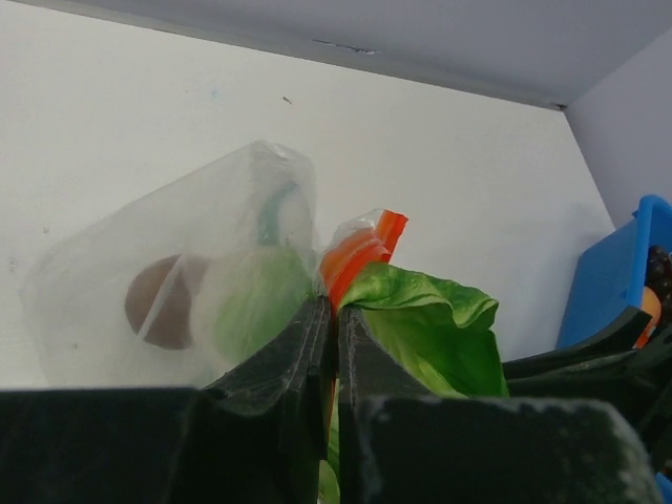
### Depth check: which is nearer the camera, the surface at (614, 257) or the surface at (657, 455)?
surface at (657, 455)

### Could you tell me how far apart the surface at (657, 455) and the surface at (237, 24) really are? Report lengths in centimeters.
58.8

### How far back from the lens is the surface at (237, 24)? Report lengths in centimeters.
56.1

### need distance the surface at (412, 152) to the surface at (121, 353)
Report lengths in centimeters.
42.2

### Can you tell how far the surface at (207, 188) is from the camera? Report lengths in centimeters.
45.0

